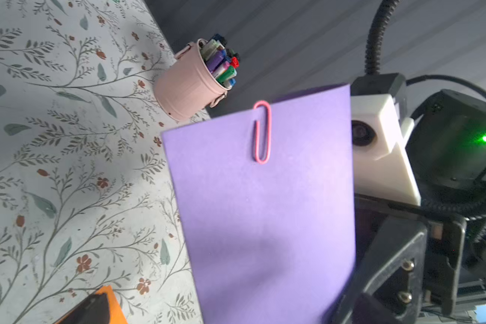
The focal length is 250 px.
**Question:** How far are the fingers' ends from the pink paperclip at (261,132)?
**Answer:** Approximately 6.2 cm

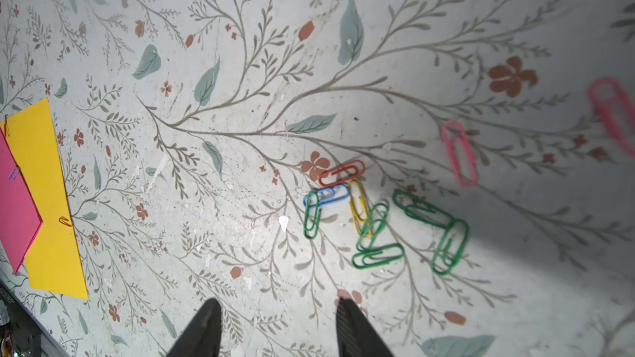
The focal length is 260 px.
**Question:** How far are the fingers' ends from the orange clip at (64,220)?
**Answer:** Approximately 30.6 cm

